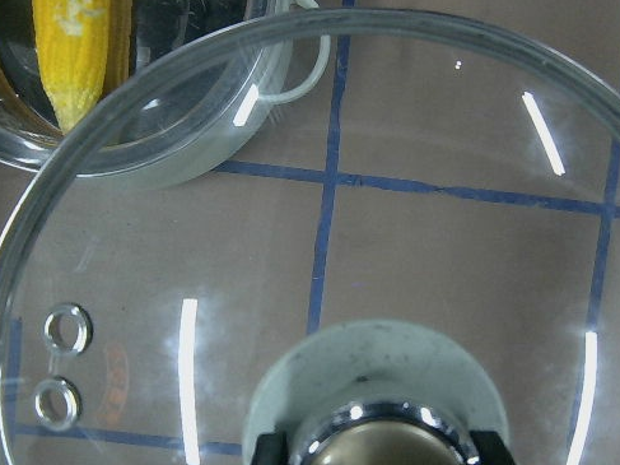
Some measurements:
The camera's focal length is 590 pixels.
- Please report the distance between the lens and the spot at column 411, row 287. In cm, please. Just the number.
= 49.0
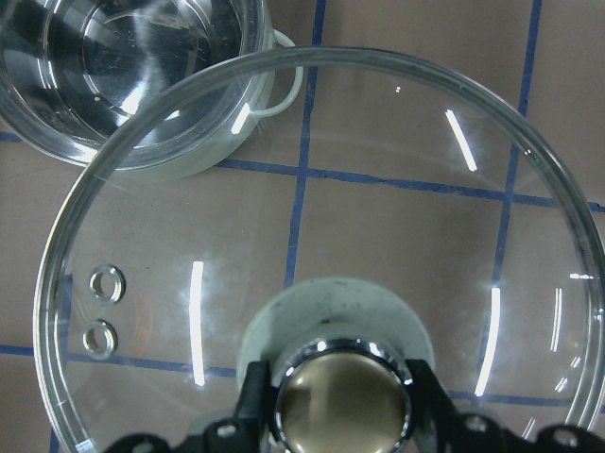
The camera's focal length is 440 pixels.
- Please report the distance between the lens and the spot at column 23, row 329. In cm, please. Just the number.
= 49.2
